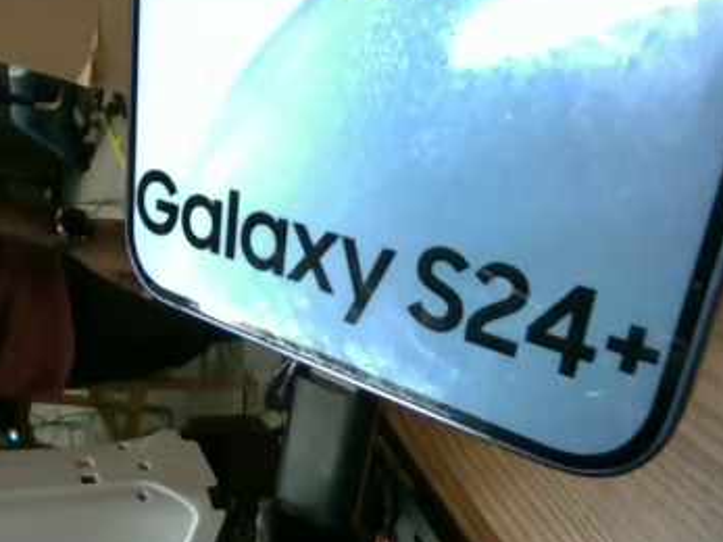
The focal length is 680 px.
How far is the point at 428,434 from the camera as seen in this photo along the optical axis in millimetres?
468

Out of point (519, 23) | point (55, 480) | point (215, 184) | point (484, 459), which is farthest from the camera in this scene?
point (484, 459)

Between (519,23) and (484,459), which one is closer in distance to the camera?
(519,23)

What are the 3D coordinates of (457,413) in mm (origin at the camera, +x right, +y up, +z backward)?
(10, -16, -73)

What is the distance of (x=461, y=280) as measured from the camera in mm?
71

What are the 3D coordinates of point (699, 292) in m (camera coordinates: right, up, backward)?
(0.029, -0.002, -0.060)

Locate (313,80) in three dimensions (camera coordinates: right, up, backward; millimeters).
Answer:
(-5, 21, -77)

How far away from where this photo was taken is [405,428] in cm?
48.4

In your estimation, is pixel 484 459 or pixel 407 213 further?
pixel 484 459

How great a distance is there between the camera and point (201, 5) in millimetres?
83

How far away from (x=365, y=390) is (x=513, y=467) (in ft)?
1.184

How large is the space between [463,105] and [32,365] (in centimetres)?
112.1

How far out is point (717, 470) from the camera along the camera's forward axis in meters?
0.323

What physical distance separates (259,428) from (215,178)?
1.083 ft

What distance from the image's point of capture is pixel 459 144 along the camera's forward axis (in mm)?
69

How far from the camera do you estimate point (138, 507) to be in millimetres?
322

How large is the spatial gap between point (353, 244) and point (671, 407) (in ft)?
0.119

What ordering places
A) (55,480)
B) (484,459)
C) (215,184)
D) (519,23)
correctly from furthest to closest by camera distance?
(484,459) → (55,480) → (215,184) → (519,23)

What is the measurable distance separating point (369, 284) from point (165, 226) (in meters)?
0.034

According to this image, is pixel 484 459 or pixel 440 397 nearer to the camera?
pixel 440 397

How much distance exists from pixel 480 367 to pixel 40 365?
1.121 meters

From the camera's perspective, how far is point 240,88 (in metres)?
0.082

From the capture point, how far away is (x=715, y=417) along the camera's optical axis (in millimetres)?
327
